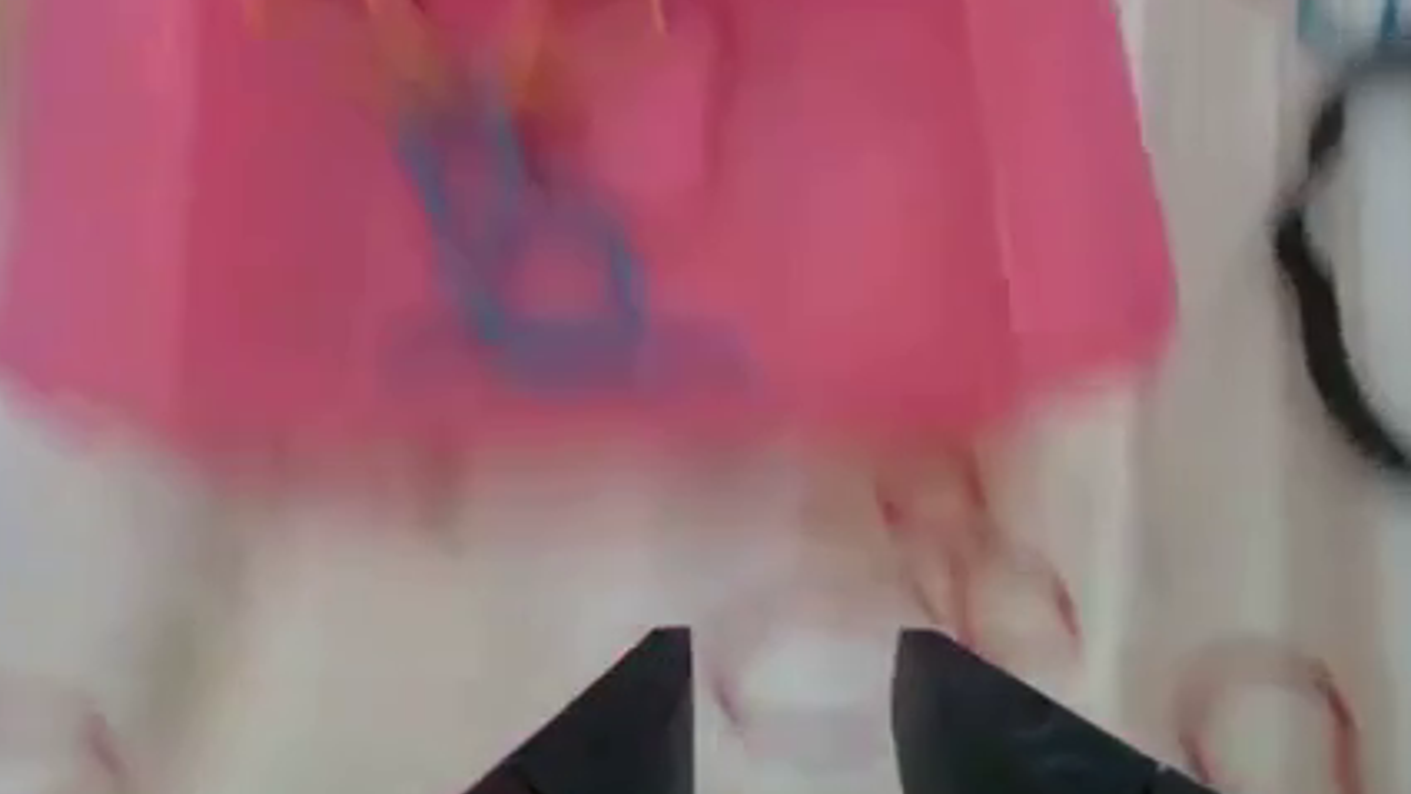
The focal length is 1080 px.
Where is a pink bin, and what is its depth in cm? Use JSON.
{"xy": [509, 161], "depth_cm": 30.6}
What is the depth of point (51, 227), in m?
0.241
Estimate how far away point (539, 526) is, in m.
0.281
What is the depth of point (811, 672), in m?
0.277
